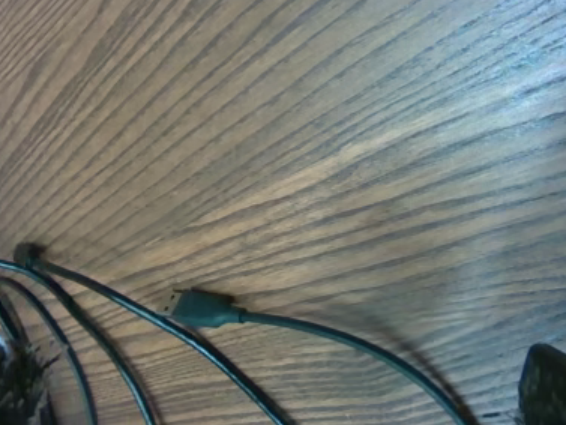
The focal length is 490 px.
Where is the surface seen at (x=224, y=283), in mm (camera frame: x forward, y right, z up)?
(221, -26, -31)

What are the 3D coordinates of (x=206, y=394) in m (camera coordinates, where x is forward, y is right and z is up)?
(0.240, -0.037, -0.088)

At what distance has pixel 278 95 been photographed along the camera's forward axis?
189 millimetres

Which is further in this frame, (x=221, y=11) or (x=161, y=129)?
(x=161, y=129)

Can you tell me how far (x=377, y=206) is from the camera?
6.93 inches

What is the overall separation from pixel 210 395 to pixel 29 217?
0.510 ft

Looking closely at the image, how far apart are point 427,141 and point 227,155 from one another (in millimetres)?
85

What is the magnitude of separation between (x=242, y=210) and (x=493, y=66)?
0.365ft

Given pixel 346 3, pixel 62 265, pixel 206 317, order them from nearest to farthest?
1. pixel 346 3
2. pixel 206 317
3. pixel 62 265

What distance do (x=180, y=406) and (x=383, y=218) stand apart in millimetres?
151

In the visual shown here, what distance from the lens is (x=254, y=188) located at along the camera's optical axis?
0.665 feet

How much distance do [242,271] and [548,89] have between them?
13.6 centimetres

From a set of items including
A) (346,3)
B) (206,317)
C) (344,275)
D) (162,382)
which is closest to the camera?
(346,3)

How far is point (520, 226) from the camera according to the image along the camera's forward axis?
0.152 m

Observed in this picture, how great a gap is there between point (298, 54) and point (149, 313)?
14.9 cm

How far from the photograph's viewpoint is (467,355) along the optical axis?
0.555 feet

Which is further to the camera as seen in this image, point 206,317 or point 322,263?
point 206,317

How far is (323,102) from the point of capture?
180mm

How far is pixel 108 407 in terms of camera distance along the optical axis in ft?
0.934

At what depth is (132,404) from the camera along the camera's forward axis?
272 millimetres

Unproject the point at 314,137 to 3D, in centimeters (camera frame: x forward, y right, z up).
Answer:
(18.4, 1.2, 2.9)

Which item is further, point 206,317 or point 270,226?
point 206,317

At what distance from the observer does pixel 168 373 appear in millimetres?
252
